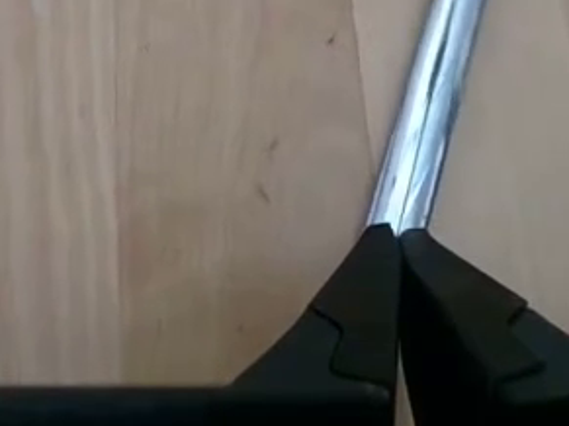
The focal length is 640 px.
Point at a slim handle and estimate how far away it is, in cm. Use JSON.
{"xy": [409, 178], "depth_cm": 11.6}
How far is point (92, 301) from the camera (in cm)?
10.8
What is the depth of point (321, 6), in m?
0.129
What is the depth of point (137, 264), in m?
0.110
